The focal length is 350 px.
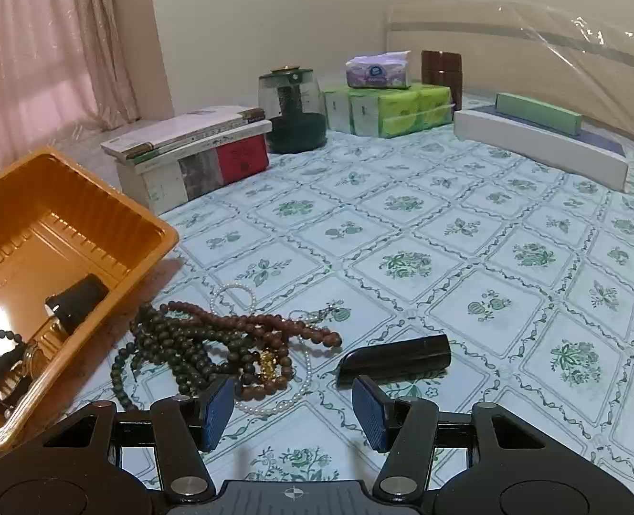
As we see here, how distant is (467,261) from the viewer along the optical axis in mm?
319

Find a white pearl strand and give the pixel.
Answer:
[294,397]

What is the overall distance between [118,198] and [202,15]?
49.13 inches

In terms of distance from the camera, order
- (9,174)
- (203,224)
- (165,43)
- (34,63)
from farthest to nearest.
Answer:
1. (34,63)
2. (165,43)
3. (203,224)
4. (9,174)

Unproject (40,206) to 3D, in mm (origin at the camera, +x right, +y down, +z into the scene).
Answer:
(-312, -69, 317)

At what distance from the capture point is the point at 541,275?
0.29 meters

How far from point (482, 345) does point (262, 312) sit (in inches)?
6.76

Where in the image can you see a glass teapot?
[294,110]

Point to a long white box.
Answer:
(543, 151)

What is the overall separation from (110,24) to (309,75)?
166.7 cm

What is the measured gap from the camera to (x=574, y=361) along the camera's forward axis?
20.5cm

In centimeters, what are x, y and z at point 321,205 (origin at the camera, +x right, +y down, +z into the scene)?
(0.6, -6.4, 43.8)

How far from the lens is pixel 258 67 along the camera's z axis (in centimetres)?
137.7

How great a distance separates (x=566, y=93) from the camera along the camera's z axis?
1.14 meters

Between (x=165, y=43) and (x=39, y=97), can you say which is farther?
(x=39, y=97)

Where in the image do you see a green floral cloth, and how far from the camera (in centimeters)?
[461, 263], 31.7 centimeters

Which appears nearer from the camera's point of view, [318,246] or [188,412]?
[188,412]

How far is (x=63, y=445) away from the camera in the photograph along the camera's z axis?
0.193 ft

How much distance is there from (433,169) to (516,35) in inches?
53.26

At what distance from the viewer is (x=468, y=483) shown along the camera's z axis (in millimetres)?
52

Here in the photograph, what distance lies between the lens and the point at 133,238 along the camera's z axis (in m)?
0.34
